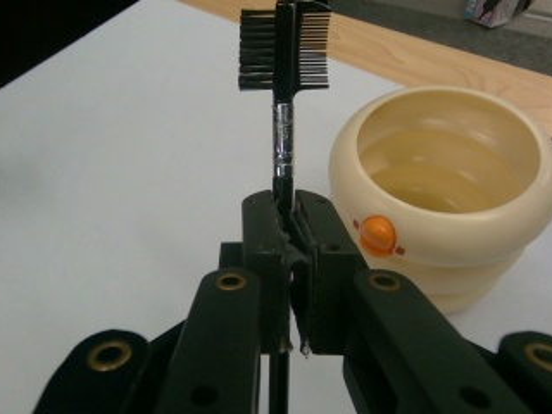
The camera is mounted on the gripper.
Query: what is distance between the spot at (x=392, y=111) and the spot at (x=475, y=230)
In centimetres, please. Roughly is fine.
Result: 8
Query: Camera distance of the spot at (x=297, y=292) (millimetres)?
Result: 89
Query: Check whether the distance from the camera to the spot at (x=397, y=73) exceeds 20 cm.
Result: Yes.
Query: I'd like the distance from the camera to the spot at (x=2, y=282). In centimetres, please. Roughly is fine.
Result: 28
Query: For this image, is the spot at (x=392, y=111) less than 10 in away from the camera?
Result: Yes.
